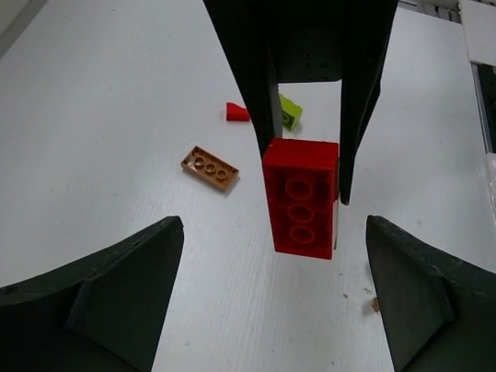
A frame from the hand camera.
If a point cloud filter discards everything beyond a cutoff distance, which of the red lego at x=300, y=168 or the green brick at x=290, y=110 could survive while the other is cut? the red lego
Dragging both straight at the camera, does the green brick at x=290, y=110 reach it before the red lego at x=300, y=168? no
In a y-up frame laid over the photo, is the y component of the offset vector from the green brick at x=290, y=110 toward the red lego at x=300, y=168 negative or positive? negative
